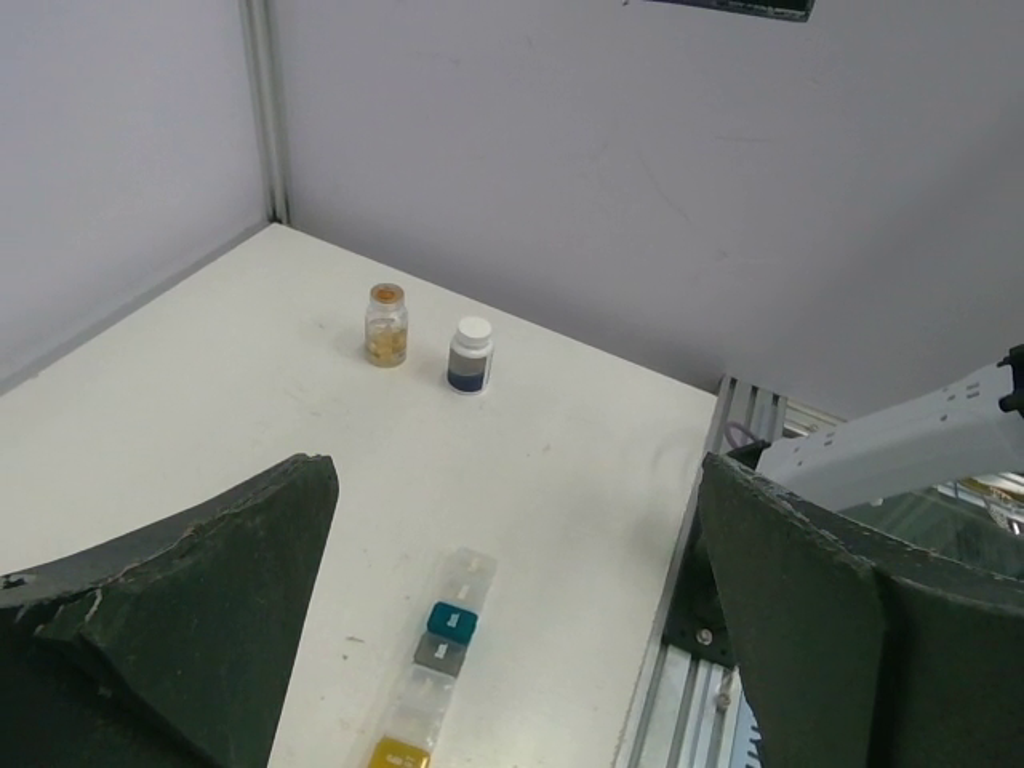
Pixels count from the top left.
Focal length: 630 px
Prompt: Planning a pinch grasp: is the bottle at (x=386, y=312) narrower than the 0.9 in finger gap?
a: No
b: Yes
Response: a: No

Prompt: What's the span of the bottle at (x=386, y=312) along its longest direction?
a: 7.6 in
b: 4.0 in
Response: b: 4.0 in

